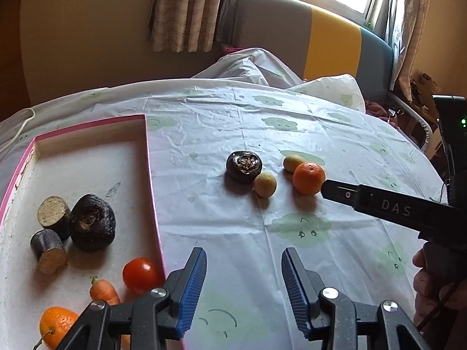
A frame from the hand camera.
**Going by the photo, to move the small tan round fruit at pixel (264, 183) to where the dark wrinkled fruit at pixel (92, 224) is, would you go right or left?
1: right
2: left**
2

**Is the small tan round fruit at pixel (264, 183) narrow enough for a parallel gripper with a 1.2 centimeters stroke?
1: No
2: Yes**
1

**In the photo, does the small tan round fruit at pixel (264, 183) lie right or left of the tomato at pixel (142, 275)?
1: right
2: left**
1

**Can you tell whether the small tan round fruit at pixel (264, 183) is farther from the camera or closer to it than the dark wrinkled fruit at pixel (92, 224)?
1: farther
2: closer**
1

